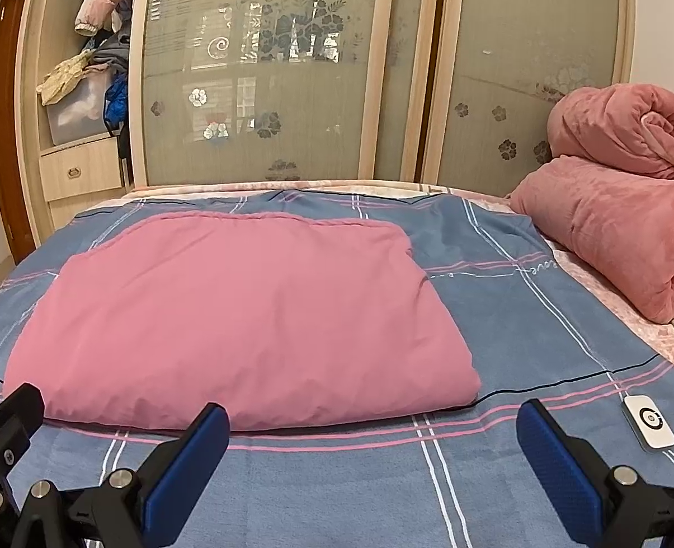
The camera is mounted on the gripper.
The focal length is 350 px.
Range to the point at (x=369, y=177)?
110.9 cm.

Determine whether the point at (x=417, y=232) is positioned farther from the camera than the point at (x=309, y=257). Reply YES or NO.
YES.

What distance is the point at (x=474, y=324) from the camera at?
46.7 cm.

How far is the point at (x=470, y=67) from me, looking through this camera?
93.3 cm.

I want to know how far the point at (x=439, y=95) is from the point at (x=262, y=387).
105.0 cm.

